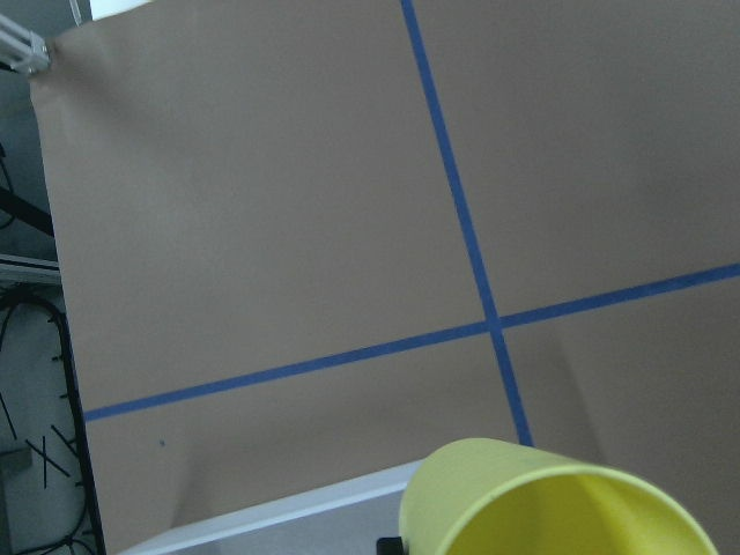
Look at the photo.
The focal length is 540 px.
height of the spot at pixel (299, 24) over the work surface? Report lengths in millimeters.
0 mm
